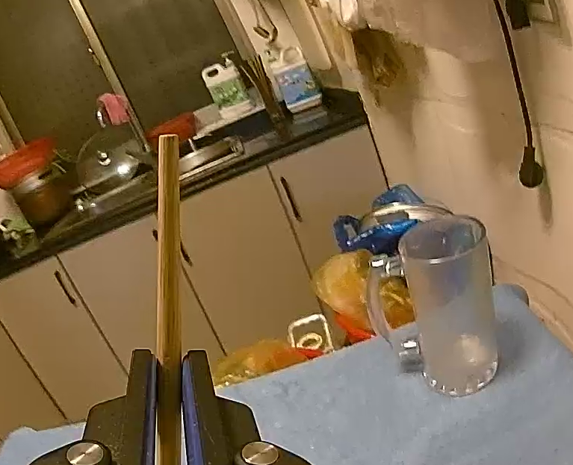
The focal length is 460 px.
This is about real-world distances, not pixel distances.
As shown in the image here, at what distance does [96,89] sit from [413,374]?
1.774 m

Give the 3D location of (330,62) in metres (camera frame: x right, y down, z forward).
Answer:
(0.160, -0.528, 1.380)

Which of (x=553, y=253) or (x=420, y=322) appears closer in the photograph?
(x=420, y=322)

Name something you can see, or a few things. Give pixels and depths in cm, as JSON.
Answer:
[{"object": "pale chopstick", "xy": [168, 326], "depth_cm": 11.4}]

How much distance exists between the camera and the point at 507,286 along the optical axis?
20.40 inches

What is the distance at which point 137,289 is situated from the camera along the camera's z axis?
55.87 inches

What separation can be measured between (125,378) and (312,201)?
0.909 m

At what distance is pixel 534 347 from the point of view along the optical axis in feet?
1.356

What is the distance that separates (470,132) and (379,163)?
26.53 inches

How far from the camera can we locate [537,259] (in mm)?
646

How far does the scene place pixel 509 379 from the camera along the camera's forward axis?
0.392 meters

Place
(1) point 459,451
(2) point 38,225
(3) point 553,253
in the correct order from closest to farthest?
(1) point 459,451, (3) point 553,253, (2) point 38,225

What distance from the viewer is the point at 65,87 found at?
1737 millimetres

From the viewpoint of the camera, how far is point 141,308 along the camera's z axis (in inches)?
56.87

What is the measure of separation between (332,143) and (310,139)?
6.7cm

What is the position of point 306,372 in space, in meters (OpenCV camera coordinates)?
(0.028, 0.157, 0.510)

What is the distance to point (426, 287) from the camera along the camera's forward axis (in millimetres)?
371

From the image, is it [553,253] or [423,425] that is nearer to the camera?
[423,425]
